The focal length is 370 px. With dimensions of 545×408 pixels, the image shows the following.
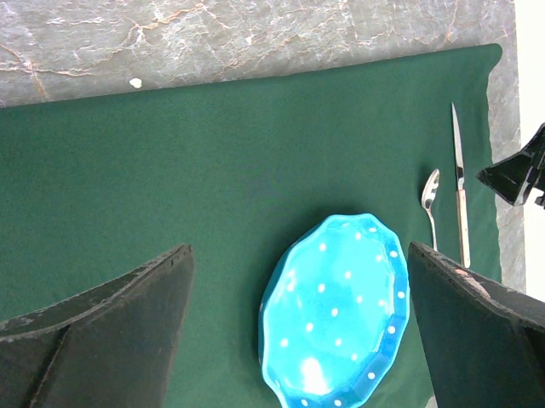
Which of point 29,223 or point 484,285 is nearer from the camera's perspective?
point 484,285

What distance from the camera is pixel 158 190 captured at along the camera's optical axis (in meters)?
0.258

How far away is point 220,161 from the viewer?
0.283 m

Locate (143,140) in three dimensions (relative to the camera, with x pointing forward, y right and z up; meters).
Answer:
(0.247, -0.083, 0.041)

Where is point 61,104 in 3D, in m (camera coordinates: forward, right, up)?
(0.217, -0.118, 0.056)

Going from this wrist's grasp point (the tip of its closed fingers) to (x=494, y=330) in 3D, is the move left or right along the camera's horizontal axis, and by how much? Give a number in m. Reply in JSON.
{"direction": "right", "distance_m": 0.038}

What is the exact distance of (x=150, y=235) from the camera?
0.257 metres

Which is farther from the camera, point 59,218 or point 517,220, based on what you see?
point 517,220

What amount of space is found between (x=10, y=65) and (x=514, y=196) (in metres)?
0.485

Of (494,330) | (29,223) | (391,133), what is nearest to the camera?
(494,330)

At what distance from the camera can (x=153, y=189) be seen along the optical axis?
0.255 m

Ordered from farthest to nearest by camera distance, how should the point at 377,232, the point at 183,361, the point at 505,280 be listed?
the point at 505,280 > the point at 377,232 > the point at 183,361

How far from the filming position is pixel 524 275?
0.669 meters

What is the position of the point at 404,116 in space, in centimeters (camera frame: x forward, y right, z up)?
(41.1, 15.2, 10.1)

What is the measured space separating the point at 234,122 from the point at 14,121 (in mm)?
134

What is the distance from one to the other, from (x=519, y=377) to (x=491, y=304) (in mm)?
17

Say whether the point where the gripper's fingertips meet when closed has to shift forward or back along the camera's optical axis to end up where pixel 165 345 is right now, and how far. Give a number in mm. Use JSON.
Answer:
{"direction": "back", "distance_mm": 28}

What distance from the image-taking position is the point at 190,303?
27.6cm

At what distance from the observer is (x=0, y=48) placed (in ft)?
0.686

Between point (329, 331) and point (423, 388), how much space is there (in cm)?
21.9

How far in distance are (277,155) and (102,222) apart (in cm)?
14.1

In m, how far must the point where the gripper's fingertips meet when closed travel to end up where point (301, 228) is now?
0.184

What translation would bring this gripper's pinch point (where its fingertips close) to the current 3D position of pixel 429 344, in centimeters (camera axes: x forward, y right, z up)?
(-3.1, 4.1, -2.8)

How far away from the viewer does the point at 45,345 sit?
67 millimetres

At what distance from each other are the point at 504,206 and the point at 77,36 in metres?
0.639

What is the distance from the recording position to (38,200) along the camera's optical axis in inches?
8.64

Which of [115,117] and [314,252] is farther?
[314,252]
